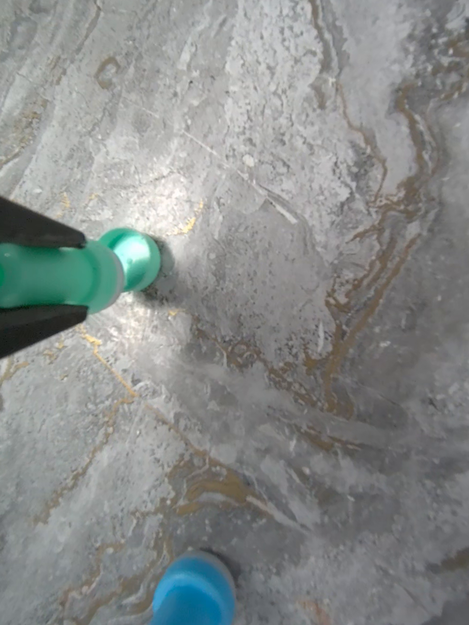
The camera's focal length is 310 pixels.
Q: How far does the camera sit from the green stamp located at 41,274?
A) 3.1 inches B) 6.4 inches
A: A)
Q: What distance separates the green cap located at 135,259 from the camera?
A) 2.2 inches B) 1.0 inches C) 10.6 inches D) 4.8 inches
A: D)
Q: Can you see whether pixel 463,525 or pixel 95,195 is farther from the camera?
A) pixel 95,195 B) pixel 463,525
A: A)
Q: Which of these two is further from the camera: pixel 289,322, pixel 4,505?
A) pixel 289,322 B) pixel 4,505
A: B)
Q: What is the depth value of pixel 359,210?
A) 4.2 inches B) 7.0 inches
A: A)
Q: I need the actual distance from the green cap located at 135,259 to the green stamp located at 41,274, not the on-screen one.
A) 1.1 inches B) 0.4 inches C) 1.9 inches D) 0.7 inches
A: C)
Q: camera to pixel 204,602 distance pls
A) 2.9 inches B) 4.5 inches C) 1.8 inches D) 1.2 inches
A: B)
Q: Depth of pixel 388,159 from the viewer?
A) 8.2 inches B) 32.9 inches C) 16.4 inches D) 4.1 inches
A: D)
